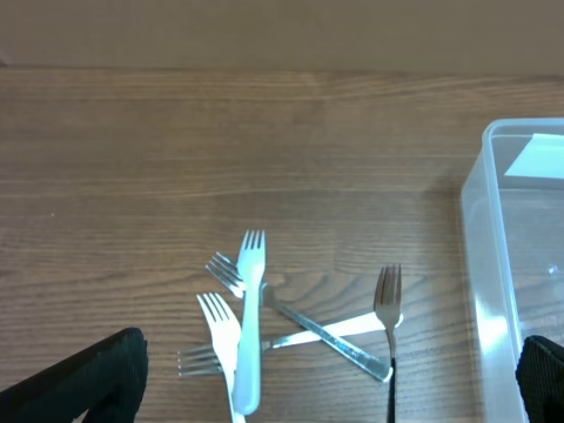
### If a marble started at the metal fork at (x=387, y=303) and rolled straight toward the right edge of the photo, would it cross the photo's centre line?
[1] no
[2] yes
1

### With image rows numbered from the top starting at zero, is the row number of the dark handle at (x=393, y=383) larger than that of the metal fork at (x=387, y=303)?
[1] no
[2] yes
2

### After a vertical flip of this frame, where would the metal fork at (x=387, y=303) appear: right or left?
[1] right
[2] left
1

### Sweeping your eyes across from the left edge, would the dark handle at (x=393, y=383) be seen before or after the midpoint?
[1] before
[2] after
2

